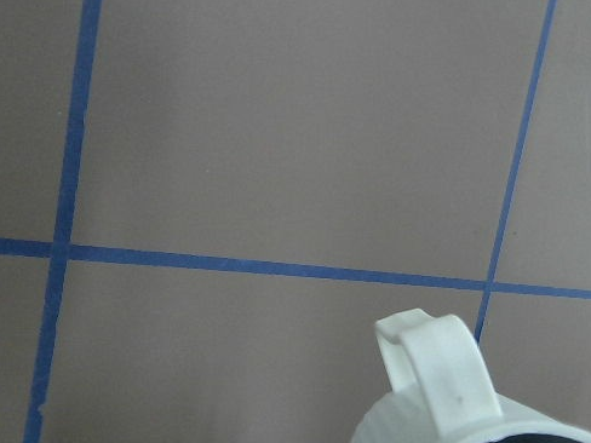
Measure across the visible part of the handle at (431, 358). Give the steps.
Actual size ≈ 3.8 cm
Edges: (414, 308), (456, 426)
Size in pixels = √((456 - 414)² + (426 - 308)²) = 125 px
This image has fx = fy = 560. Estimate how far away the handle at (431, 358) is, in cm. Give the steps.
Depth = focal length × actual size / size in pixels = 560 × 3.8 / 125 = 17.0 cm
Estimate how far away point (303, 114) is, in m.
0.421
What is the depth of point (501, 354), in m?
0.591
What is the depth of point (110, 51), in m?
0.344
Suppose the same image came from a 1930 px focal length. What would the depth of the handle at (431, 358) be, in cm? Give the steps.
Depth = focal length × actual size / size in pixels = 1930 × 3.8 / 125 = 58.7 cm
